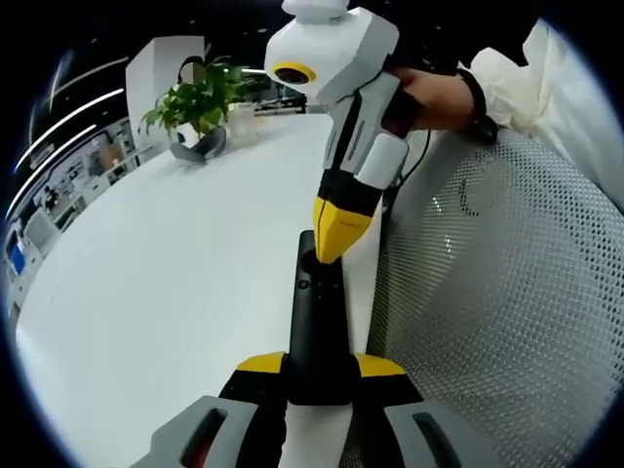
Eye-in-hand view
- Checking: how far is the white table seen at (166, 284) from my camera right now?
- ~163 mm
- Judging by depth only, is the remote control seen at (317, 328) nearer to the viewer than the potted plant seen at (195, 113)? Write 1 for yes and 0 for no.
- 1
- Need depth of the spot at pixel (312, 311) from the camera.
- ~132 mm
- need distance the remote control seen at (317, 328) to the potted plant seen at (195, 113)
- ~644 mm
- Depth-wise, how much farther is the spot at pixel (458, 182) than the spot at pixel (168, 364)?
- ~29 mm
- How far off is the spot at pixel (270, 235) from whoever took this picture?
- ~214 mm
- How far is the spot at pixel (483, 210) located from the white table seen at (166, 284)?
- ~279 mm
